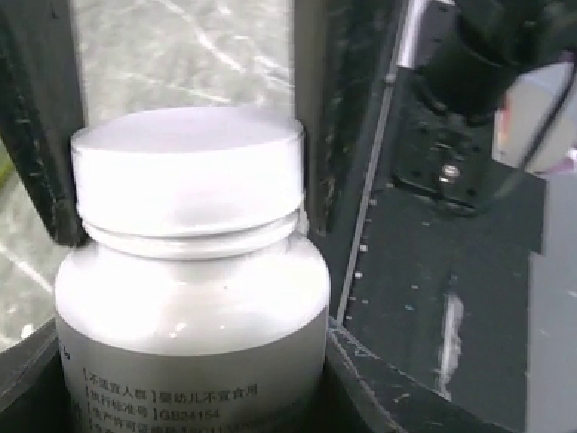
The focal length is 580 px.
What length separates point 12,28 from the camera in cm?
6.9

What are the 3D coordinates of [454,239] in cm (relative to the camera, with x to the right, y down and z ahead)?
(11.0, 1.6, 40.1)

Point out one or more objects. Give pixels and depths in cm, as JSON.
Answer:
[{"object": "white pill bottle", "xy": [193, 349], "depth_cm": 8.3}, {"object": "cap", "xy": [187, 172], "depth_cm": 8.0}]

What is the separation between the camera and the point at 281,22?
1.558 ft

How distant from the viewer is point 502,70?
1.303 ft

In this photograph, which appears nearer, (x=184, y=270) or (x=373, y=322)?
(x=184, y=270)

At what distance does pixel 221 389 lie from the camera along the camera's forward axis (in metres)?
0.09

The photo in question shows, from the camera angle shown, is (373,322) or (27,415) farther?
(373,322)

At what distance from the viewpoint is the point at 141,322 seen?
8.3 centimetres

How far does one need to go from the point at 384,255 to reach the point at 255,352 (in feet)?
0.99

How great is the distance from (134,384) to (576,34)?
36.3 cm

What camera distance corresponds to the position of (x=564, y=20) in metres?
0.35

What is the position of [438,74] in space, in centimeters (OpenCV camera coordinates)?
(10.4, -9.9, 42.8)

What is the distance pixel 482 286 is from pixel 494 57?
0.15 m

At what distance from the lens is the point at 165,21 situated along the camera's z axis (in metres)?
0.45

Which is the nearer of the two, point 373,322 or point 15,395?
point 15,395

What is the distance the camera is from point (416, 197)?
412mm

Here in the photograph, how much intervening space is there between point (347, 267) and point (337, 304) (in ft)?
0.09
